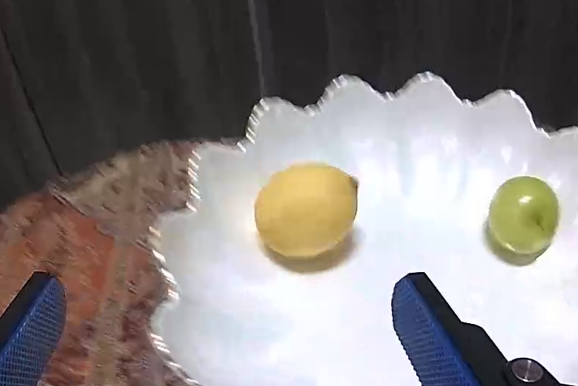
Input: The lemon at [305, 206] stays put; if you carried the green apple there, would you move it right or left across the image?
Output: Left.
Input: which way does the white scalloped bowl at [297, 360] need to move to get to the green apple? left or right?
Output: Right.
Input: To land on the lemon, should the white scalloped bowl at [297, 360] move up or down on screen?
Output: Up.
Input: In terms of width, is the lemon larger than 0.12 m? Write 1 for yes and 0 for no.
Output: 0
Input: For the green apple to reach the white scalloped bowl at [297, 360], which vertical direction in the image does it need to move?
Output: Down.
